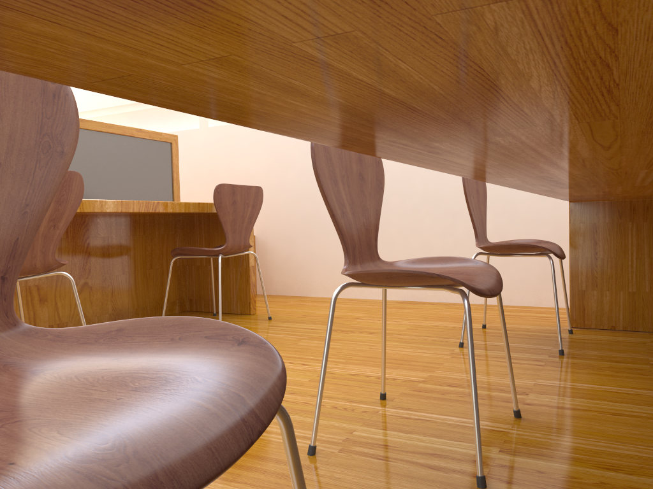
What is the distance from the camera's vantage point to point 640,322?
2.37 m

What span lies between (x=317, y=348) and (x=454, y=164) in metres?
1.68

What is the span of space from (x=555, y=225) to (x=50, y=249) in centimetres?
246

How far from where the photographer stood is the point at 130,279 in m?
2.91

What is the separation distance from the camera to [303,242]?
378 cm

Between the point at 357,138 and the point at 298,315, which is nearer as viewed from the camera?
the point at 357,138

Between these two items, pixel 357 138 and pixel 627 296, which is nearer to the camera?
pixel 357 138

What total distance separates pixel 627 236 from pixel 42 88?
7.76 feet

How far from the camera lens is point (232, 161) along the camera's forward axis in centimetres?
402

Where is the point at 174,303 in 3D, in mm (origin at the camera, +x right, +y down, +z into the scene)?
(-858, 333, 3190)

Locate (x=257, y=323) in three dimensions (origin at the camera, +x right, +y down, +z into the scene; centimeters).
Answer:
(-34, 39, 283)

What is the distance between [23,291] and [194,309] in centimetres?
103

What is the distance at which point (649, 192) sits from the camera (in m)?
1.64

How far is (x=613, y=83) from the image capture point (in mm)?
260

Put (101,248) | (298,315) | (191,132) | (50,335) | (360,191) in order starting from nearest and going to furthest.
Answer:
(50,335)
(360,191)
(101,248)
(298,315)
(191,132)

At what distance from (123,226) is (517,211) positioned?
2.11m

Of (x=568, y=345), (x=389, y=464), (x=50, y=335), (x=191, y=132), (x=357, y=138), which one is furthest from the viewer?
(x=191, y=132)

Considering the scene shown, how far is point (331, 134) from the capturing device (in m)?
0.39

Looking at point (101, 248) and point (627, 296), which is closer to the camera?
point (627, 296)

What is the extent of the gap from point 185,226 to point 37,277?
4.81 ft

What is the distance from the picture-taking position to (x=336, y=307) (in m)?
3.26

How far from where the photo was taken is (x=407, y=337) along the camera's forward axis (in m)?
2.38

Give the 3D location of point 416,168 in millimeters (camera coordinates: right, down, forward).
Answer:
(542, -458, 3398)
